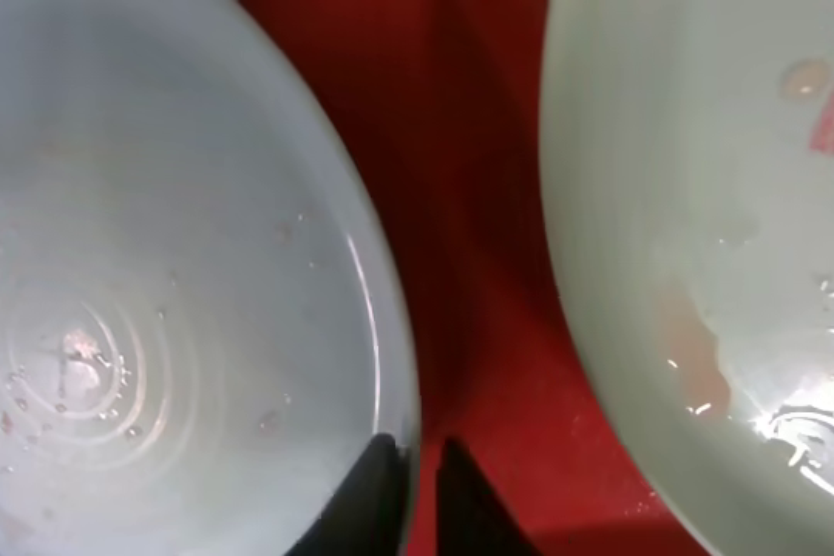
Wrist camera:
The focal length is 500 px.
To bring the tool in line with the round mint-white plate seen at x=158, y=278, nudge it left.
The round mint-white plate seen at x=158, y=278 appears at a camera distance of 11 centimeters.
